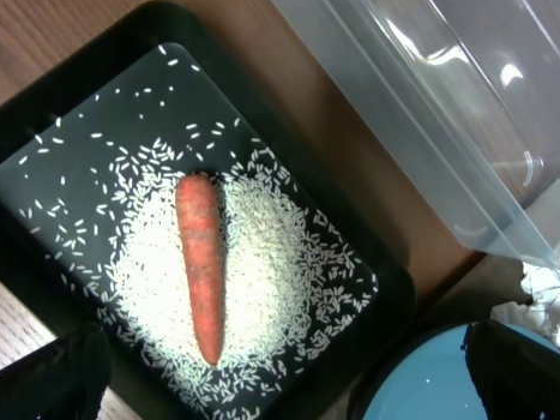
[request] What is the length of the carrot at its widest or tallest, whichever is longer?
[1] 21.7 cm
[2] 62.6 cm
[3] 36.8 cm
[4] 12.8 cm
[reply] [4] 12.8 cm
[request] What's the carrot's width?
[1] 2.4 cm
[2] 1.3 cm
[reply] [1] 2.4 cm
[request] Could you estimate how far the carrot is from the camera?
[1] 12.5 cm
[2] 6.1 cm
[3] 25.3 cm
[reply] [3] 25.3 cm
